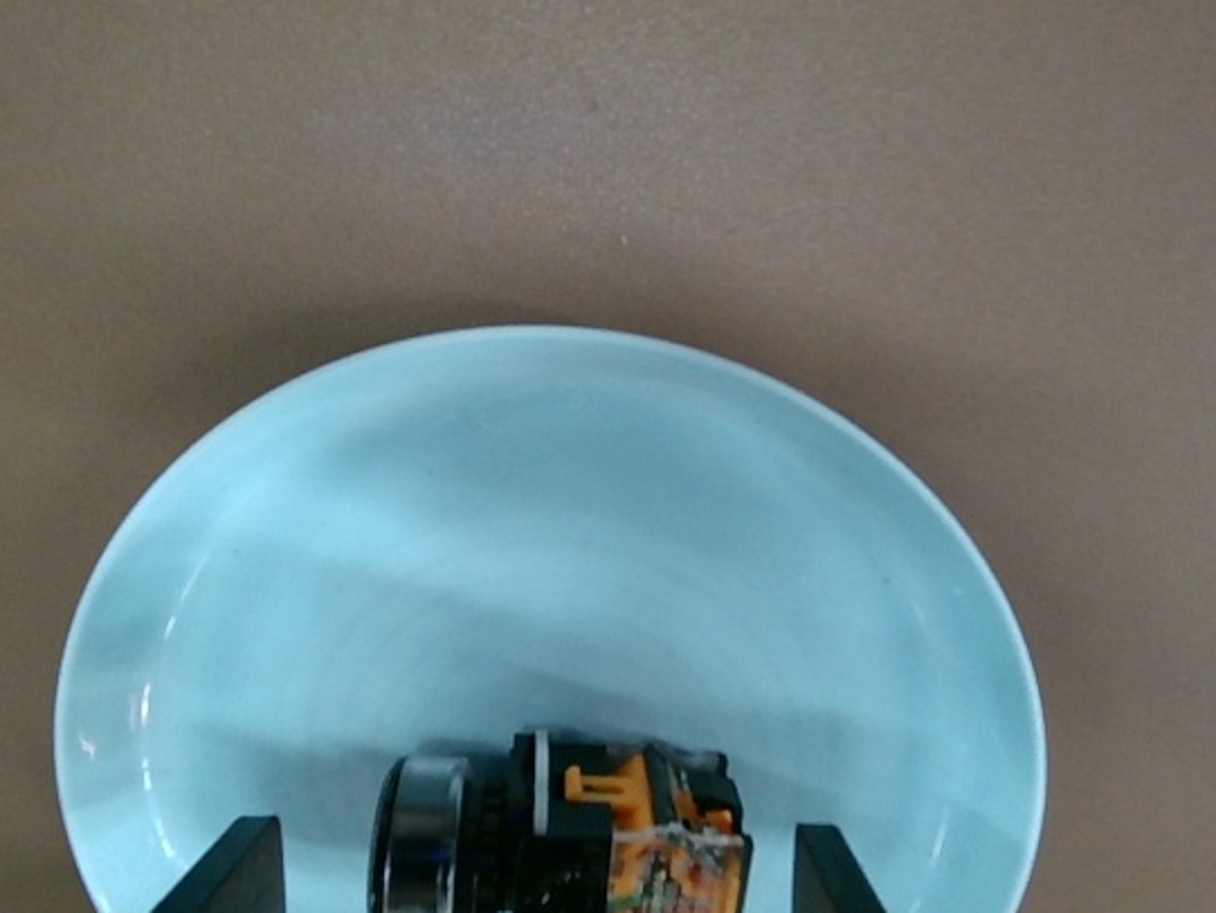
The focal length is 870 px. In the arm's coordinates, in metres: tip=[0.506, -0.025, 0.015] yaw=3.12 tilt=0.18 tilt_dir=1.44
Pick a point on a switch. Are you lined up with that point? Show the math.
Switch: pixel (565, 873)
Going straight down, the gripper lands at: (546, 844)
Offset right in the image ≈ 0.004 m
Offset up in the image ≈ 0.003 m
Image right, in the arm's axes = (cos(yaw), sin(yaw)) = (cos(3.12), sin(3.12)) = (-1.000, 0.022)
Image up, in the arm's axes = (-sin(yaw), cos(yaw)) = (-0.022, -1.000)
Move = offset right × image right + offset up × image up = 0.004 × (-1.000, 0.022) + 0.003 × (-0.022, -1.000) = (-0.004, -0.003) m
Target = tip + move = (0.506, -0.025) + (-0.004, -0.003) = (0.502, -0.028) m
Distance to move = √((-0.004)² + (-0.003)²) = 0.005 m
Lined up (within 0.02 m)? 0.005 < 0.02, so yes
